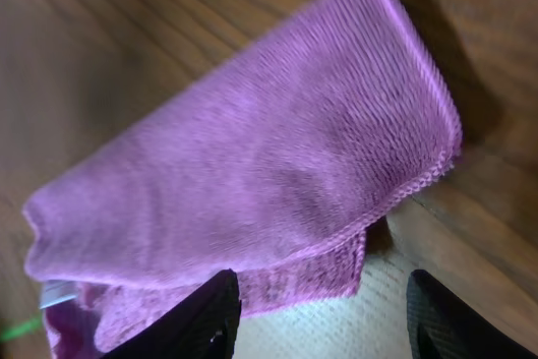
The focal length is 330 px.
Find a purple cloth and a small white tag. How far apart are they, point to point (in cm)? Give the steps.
Purple cloth: at (244, 184), depth ~ 15.5 cm
Small white tag: at (59, 289), depth ~ 22.3 cm
Gap in the image plane ~ 16.0 cm
Depth gap = 22.3 - 15.5 = 6.8 cm
Straight-line distance = sqrt(gap in the image plane**2 + depth gap**2) = sqrt(16.0**2 + 6.8**2) = 17.4 cm
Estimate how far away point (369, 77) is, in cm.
12.2
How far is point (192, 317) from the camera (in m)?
0.069
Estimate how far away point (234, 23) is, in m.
0.165
